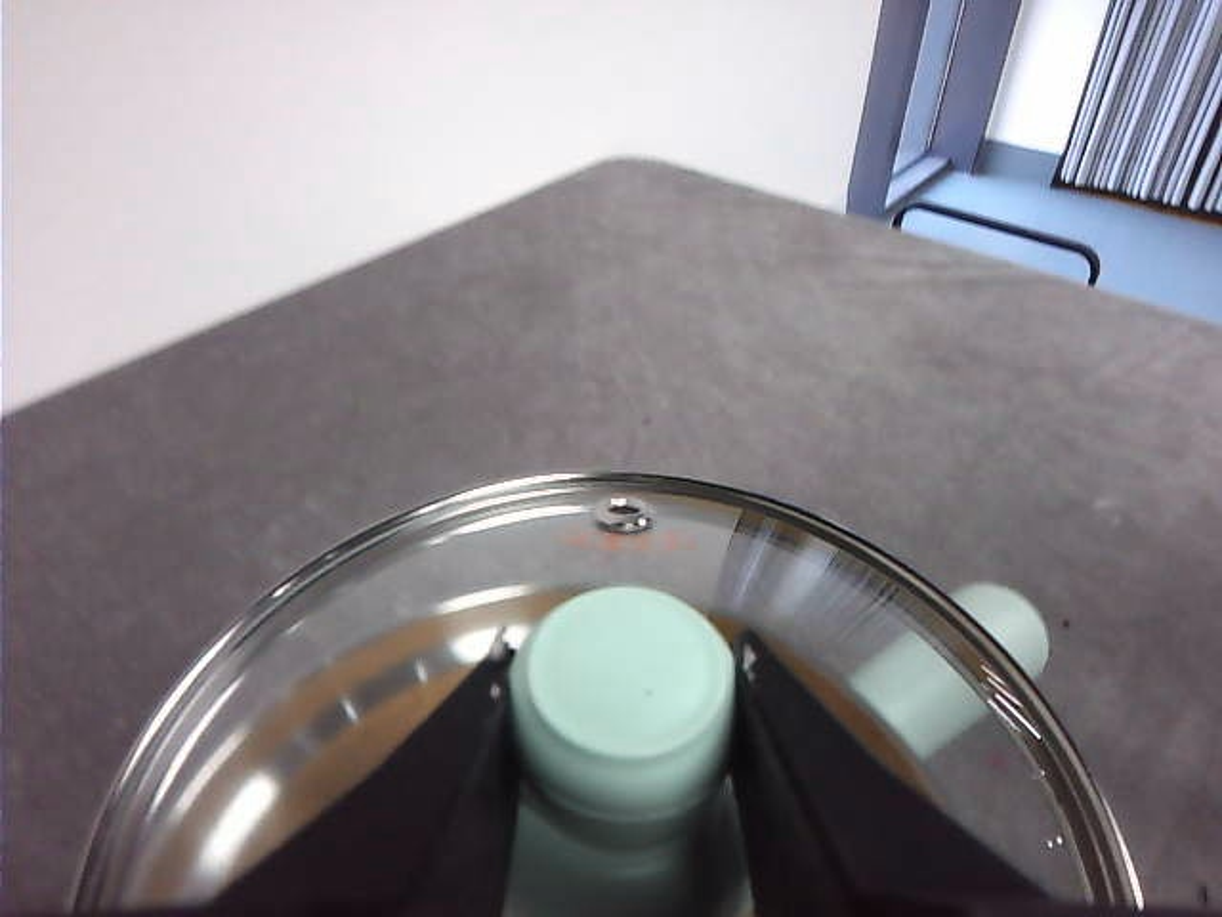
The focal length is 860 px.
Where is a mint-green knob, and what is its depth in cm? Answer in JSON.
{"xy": [621, 682], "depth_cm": 11.1}
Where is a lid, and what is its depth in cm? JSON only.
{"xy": [302, 696], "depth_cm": 16.1}
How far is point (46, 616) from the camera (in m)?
0.387
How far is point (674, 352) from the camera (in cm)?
59.0
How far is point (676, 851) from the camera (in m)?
0.114
